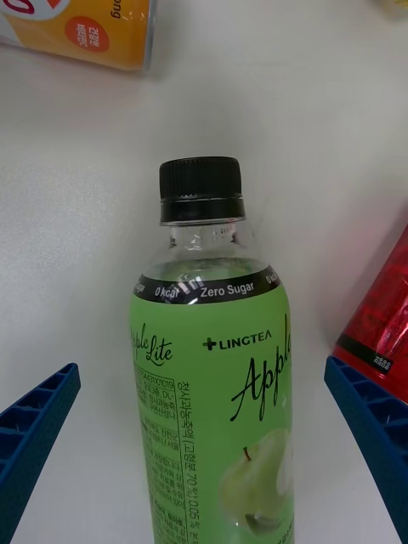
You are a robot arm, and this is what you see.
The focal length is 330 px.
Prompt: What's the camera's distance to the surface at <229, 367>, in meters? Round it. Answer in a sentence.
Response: Looking through the camera, the surface at <229, 367> is about 0.11 meters away.

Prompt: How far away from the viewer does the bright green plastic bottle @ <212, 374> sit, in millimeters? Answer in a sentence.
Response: From where the picture was taken, the bright green plastic bottle @ <212, 374> is about 106 millimeters away.

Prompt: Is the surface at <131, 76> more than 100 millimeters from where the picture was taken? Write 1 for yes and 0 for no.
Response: 1

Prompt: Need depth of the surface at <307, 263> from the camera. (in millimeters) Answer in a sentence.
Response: The range from the camera to the surface at <307, 263> is 177 millimeters.

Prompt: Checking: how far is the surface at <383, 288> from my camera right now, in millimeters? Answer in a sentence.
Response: From where the picture was taken, the surface at <383, 288> is about 160 millimeters away.

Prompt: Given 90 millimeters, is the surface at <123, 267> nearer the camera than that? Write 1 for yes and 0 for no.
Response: 0

